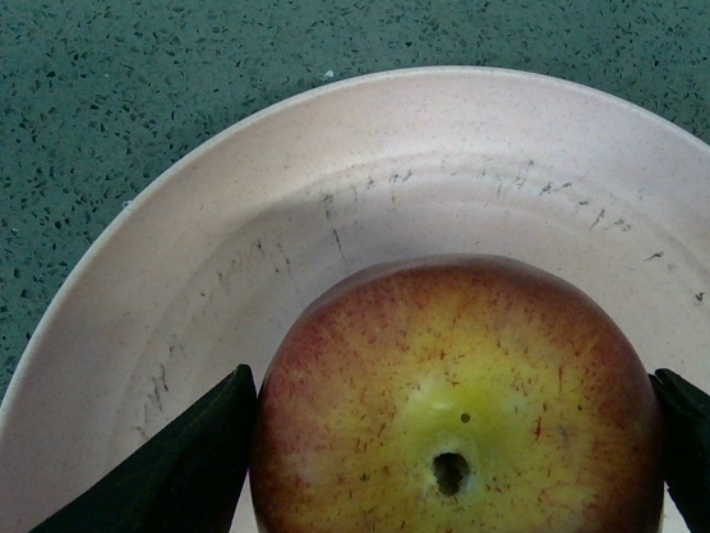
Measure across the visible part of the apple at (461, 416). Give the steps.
True size ~ 6.5 cm
Edges: (258, 416), (660, 416)
Size in the image = 660 - 258 = 402 px
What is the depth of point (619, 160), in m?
0.154
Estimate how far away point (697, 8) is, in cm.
19.9
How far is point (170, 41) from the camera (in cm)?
16.5
